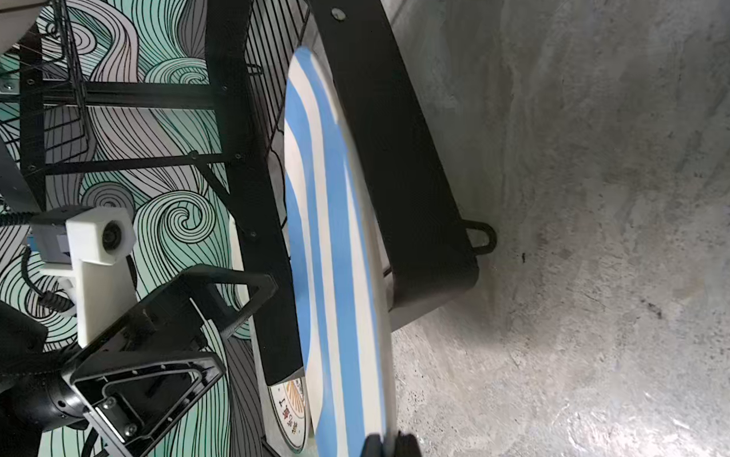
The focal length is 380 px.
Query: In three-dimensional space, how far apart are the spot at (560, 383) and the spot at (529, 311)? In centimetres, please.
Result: roughly 3.3 cm
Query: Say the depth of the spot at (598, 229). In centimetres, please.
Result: roughly 15.3 cm
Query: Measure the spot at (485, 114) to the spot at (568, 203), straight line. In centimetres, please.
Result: roughly 6.2 cm
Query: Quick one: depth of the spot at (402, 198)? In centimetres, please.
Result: roughly 18.1 cm
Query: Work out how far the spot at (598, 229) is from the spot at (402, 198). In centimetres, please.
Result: roughly 8.3 cm
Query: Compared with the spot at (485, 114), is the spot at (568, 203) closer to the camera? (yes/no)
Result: yes
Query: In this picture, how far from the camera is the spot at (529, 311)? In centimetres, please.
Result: roughly 18.6 cm
